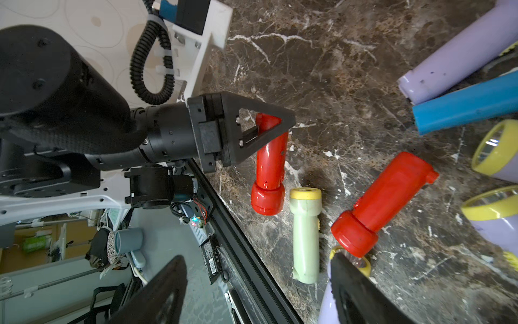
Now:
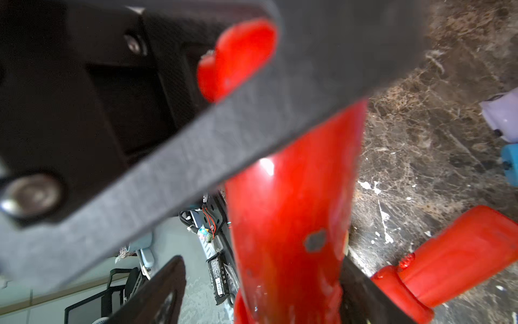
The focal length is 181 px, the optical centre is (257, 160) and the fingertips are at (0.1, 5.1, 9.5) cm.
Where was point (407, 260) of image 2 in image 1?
[357, 201]
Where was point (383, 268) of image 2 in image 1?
[342, 212]
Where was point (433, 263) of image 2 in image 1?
[373, 198]
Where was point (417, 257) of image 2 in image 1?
[363, 198]
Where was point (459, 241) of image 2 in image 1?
[388, 178]
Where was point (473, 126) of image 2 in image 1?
[396, 98]
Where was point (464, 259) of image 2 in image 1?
[391, 190]
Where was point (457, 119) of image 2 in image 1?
[387, 94]
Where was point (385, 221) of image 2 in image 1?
[344, 179]
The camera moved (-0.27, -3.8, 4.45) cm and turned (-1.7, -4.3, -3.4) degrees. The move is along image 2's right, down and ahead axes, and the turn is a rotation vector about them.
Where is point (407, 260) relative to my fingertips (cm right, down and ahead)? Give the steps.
Match in image 1: (357, 201)
Lens distortion: small
With the camera's turn undone = (357, 201) rotated by (1.7, 4.3, 3.4) degrees = (372, 204)
Parallax in y = 204 - 260 = -56 px
Pixels from centre = 204 - 160 = 44 px
Depth = (focal length * move down - pixels from centre * move ahead) / parallax = (181 * (-3.8) - 44 * 4.45) / (-56) = (-687.8 - 195.8) / (-56) = -883.6 / (-56) = 15.8 cm
Right of the camera ≈ 13.1 cm
Down from the camera ≈ 8.1 cm
Offset = (right, down, depth) - fingertips = (13.1, 8.1, 15.8) - (0.1, 5.1, 9.5) = (13.0, 3.0, 6.3) cm
Would the fingertips close on that exact spot? no
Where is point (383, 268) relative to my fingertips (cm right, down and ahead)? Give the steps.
Match in image 1: (342, 212)
Lens distortion: small
With the camera's turn undone = (342, 212) rotated by (1.7, 4.3, 3.4) degrees = (355, 214)
Parallax in y = 214 - 268 = -54 px
Pixels from centre = 214 - 160 = 54 px
Depth = (focal length * move down - pixels from centre * move ahead) / parallax = (181 * (-3.8) - 54 * 4.45) / (-54) = (-687.8 - 240.3) / (-54) = -928.1 / (-54) = 17.2 cm
Right of the camera ≈ 11.9 cm
Down from the camera ≈ 9.5 cm
Offset = (right, down, depth) - fingertips = (11.9, 9.5, 17.2) - (0.1, 5.1, 9.5) = (11.8, 4.4, 7.7) cm
Would the fingertips close on that exact spot? no
